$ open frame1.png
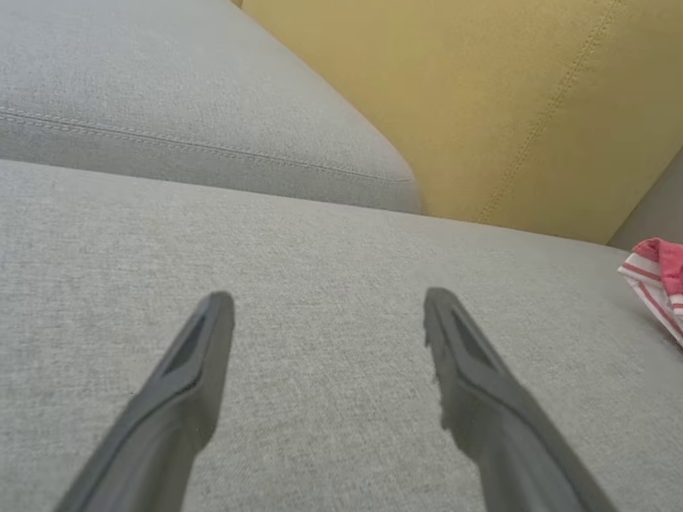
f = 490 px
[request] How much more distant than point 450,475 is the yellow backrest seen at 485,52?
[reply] 45.5 cm.
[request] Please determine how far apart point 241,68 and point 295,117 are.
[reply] 10.7 cm.
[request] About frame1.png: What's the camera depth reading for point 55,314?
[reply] 16.0 cm.
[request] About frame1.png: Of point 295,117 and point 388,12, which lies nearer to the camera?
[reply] Point 295,117.
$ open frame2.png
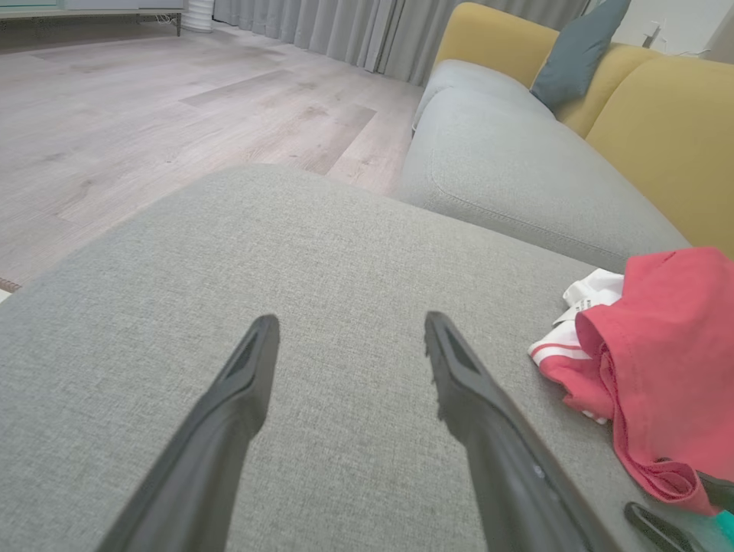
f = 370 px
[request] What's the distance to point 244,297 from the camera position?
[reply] 24.3 cm.
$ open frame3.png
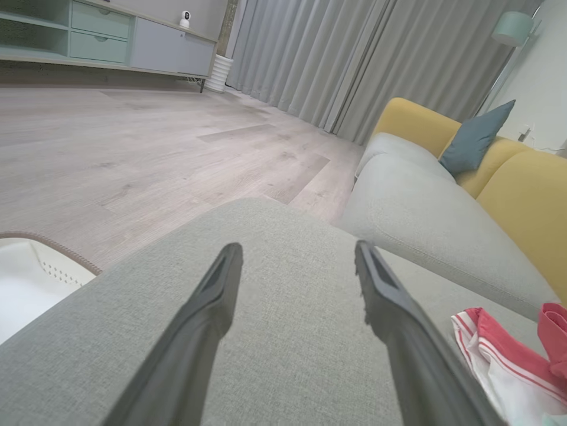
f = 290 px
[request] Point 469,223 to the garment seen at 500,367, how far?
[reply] 67.9 cm.
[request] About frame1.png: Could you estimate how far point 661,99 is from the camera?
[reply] 59.6 cm.
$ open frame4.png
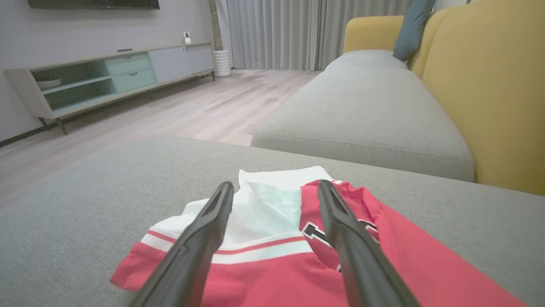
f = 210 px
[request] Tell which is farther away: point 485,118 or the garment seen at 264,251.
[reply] Point 485,118.
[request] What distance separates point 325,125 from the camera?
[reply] 55.4 cm.
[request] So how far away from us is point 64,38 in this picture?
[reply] 167.0 cm.
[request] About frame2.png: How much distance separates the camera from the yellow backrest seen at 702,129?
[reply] 88.2 cm.
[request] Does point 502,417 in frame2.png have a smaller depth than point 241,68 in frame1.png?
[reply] Yes.
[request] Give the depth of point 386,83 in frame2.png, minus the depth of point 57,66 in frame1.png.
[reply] 267.6 cm.
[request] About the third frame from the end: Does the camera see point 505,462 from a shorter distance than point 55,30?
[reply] Yes.
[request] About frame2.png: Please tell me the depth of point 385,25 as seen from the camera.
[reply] 320.4 cm.
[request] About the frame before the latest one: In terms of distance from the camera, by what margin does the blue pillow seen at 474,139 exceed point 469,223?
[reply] 85.6 cm.
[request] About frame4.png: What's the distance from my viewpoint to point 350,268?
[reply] 6.8 cm.
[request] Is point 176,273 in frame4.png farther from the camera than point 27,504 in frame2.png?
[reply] No.
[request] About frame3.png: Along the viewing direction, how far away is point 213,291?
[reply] 8.2 cm.
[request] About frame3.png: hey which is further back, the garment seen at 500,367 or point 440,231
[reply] Point 440,231.
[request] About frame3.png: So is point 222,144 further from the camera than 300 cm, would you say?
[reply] No.
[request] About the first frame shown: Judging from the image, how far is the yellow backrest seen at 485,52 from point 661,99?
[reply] 21.8 cm.
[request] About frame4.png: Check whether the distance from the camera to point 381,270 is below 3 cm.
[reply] No.
